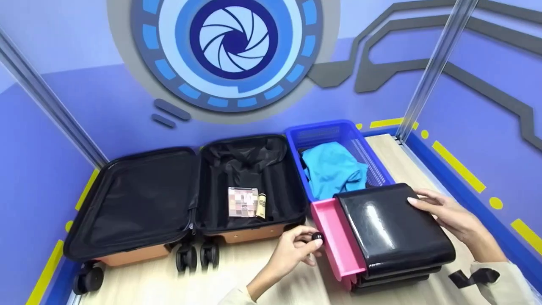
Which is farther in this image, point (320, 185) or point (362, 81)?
point (362, 81)

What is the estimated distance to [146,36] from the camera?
58.3cm

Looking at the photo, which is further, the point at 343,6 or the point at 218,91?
the point at 218,91

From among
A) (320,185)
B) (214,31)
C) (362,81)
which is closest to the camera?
(214,31)

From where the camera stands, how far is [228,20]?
0.588 metres

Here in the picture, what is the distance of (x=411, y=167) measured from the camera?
2.715 feet

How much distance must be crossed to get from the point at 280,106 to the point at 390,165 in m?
0.473

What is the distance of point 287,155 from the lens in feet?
2.720

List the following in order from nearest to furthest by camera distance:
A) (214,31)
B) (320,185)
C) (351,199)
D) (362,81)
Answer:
(351,199) → (214,31) → (320,185) → (362,81)

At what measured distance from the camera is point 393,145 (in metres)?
0.920

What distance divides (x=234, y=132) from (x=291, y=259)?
522 mm

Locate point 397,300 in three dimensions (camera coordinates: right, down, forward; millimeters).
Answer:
(316, 371, 546)

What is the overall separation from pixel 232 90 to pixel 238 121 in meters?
0.128

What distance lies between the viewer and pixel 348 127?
0.866 m

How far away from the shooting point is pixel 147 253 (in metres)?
0.630

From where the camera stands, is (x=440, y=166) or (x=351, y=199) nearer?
(x=351, y=199)

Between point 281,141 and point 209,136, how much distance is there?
0.897 feet

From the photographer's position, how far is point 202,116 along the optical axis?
0.789 meters

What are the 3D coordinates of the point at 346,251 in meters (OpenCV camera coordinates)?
(0.180, 0.235, 0.511)

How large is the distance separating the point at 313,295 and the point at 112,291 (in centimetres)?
52.5

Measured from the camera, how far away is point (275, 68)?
70.7 centimetres

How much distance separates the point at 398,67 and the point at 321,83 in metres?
0.271

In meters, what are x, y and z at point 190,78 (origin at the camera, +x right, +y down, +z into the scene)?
(-0.234, -0.213, 0.679)
